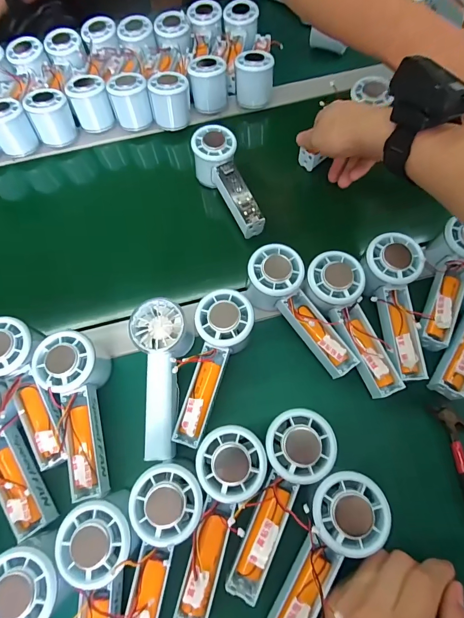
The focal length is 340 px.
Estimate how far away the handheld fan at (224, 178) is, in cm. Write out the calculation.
Edge pixels: (205, 125), (246, 239)
Actual size: about 15.9 cm
Apparent size = sqrt((246 - 205)^2 + (239 - 125)^2) = 121 px
Depth = focal length * actual size / apparent size = 340 * 15.9 / 121 = 44.7 cm
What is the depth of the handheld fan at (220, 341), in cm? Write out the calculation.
Edge pixels: (234, 289), (178, 444)
Actual size: about 16.1 cm
Apparent size = sqrt((234 - 178)^2 + (444 - 289)^2) = 165 px
Depth = focal length * actual size / apparent size = 340 * 16.1 / 165 = 33.2 cm
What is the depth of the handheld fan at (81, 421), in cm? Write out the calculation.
Edge pixels: (58, 331), (108, 493)
Actual size: about 16.6 cm
Apparent size = sqrt((108 - 58)^2 + (493 - 331)^2) = 170 px
Depth = focal length * actual size / apparent size = 340 * 16.6 / 170 = 33.2 cm
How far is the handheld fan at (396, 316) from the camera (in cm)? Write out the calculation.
Edge pixels: (399, 232), (403, 381)
Actual size: about 15.4 cm
Apparent size = sqrt((403 - 399)^2 + (381 - 232)^2) = 149 px
Depth = focal length * actual size / apparent size = 340 * 15.4 / 149 = 35.1 cm
